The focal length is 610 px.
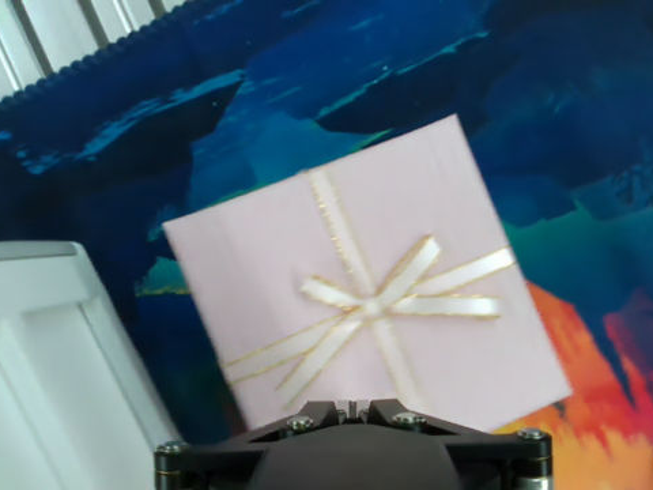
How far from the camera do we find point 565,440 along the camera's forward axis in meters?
0.367

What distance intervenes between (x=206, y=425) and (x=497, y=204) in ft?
0.736

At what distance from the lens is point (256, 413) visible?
27.9 centimetres

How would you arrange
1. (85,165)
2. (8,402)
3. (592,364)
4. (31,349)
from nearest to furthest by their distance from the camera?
(8,402) < (31,349) < (592,364) < (85,165)

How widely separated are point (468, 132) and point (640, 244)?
12.3 cm

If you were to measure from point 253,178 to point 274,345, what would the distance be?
0.131 meters

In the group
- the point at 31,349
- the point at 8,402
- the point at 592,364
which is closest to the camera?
the point at 8,402

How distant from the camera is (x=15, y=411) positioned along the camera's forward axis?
27.4cm

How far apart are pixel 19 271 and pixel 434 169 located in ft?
0.688

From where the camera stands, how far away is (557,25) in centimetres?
36.3

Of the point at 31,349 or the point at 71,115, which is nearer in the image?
the point at 31,349

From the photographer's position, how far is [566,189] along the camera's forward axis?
36.4 centimetres

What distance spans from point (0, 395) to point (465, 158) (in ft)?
0.770

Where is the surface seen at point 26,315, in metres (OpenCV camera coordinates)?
(-0.145, 0.034, 0.306)

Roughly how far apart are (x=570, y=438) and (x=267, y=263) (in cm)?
22.3

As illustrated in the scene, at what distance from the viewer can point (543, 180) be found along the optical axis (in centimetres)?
36.5

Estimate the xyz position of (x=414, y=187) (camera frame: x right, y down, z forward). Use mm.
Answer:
(42, -28, 291)

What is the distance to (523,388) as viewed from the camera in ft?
0.941

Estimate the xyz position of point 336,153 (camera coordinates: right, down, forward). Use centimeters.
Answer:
(0.6, -5.6, 37.4)

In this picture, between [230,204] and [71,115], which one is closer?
[230,204]

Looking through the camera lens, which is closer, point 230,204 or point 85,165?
point 230,204

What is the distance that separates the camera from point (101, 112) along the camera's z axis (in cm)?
38.6

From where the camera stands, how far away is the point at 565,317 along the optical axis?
365mm
